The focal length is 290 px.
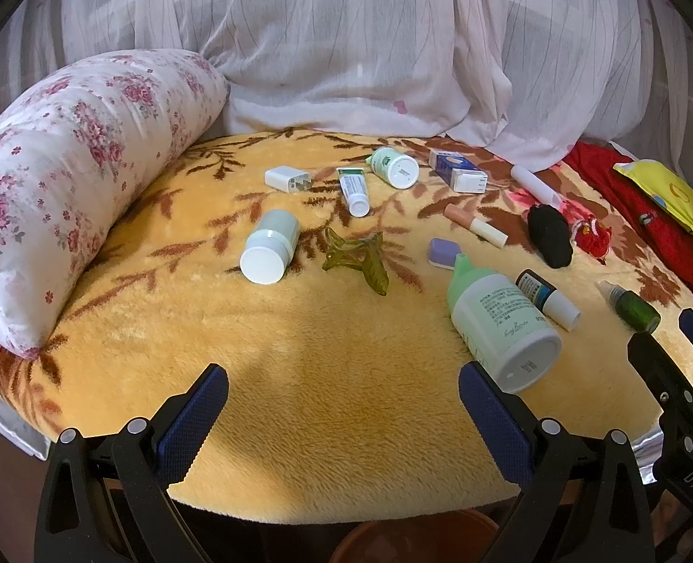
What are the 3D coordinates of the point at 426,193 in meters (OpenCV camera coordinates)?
(0.106, -0.117, 0.359)

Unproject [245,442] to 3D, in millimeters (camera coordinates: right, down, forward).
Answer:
(-53, 84, 126)

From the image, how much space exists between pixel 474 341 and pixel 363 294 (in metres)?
0.09

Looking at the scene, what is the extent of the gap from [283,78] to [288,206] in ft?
1.33

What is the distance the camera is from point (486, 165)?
475mm

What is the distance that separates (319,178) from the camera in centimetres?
38.4

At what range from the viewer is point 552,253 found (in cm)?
26.6

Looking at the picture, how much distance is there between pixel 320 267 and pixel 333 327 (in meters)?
0.07

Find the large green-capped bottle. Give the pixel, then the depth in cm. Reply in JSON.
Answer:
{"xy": [501, 320], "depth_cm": 13.1}

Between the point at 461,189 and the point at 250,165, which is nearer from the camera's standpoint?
the point at 461,189

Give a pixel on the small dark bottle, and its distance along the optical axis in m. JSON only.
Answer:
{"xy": [549, 297], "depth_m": 0.182}

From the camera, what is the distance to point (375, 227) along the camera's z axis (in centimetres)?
30.7

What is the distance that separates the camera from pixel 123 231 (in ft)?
0.99

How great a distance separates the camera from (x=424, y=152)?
488 mm

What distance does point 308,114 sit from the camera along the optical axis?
0.54m

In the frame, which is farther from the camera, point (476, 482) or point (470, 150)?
point (470, 150)

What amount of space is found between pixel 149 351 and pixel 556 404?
260 mm

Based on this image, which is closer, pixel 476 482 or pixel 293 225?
pixel 476 482

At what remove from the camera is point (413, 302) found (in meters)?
0.20
